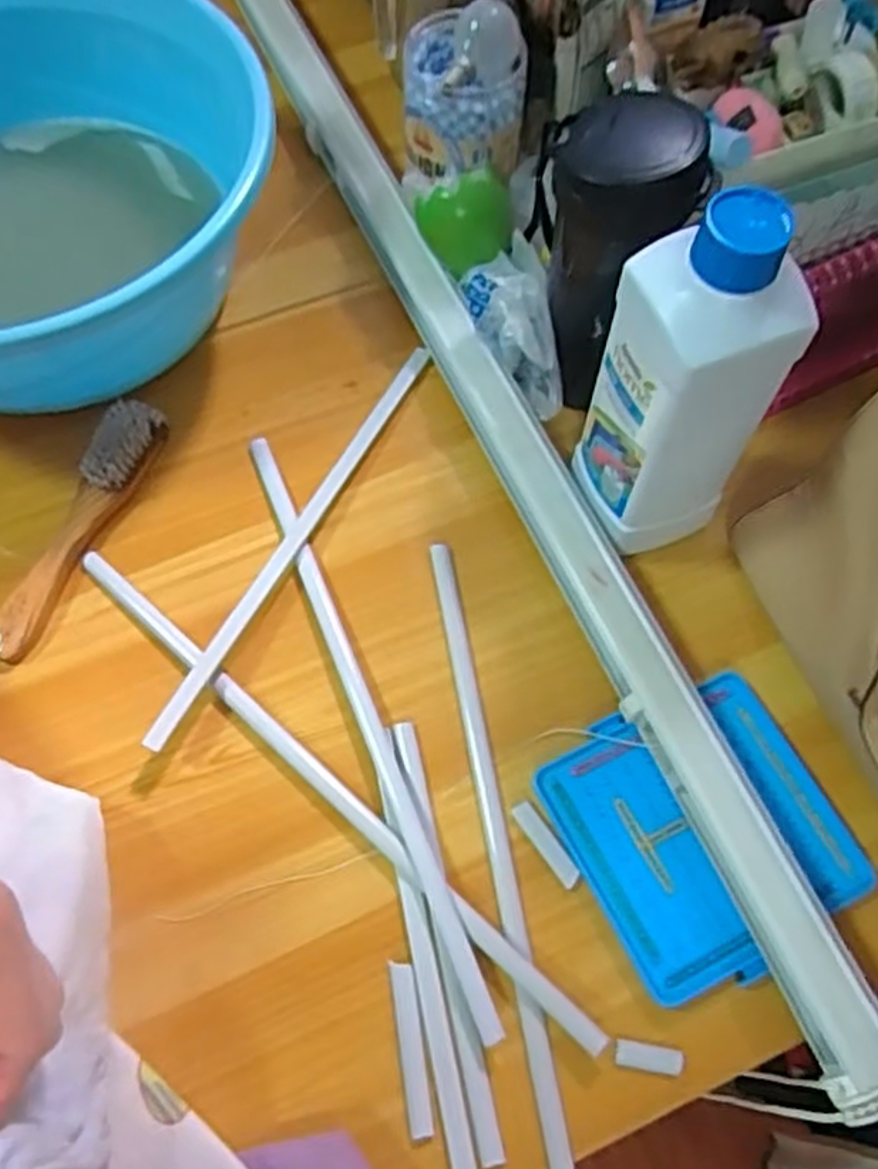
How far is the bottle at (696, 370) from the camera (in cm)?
51.3
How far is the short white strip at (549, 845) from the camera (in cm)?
53.2
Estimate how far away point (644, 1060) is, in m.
0.490
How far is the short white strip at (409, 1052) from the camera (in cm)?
49.0
